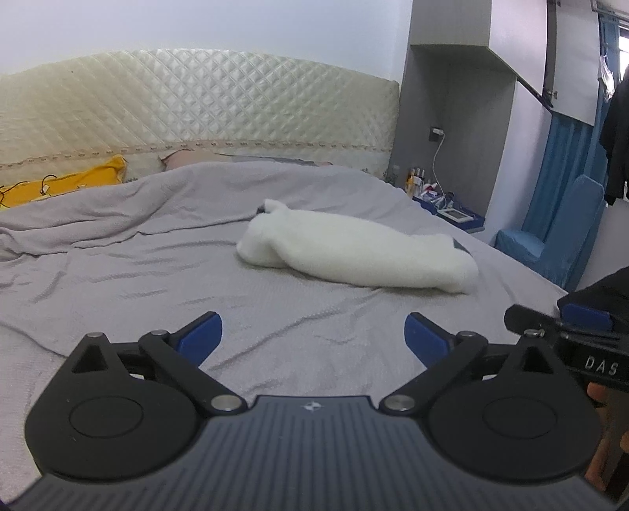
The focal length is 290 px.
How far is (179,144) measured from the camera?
957 millimetres

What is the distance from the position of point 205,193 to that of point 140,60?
603 mm

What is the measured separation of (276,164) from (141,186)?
1.367 feet

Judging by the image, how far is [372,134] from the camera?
4.314 ft

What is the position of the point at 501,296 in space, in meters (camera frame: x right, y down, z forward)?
(0.431, 0.112, 0.574)

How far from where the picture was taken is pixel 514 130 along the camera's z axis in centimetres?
120.7

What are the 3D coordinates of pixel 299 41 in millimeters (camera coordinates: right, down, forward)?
(-63, -894, 1056)

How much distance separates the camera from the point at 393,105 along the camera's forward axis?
51.49 inches

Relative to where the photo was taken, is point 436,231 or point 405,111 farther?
point 405,111

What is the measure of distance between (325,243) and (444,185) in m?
1.31

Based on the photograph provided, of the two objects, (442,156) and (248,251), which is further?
(442,156)

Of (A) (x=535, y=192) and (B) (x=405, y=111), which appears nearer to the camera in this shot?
(B) (x=405, y=111)

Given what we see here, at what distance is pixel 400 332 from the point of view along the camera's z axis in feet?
1.52

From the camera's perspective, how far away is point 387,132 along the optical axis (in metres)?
1.35

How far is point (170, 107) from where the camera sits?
883 mm

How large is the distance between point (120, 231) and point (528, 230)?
90.37 inches

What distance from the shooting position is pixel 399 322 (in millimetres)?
485

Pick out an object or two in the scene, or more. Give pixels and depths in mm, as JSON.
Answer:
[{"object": "bed", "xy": [157, 275], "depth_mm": 509}]
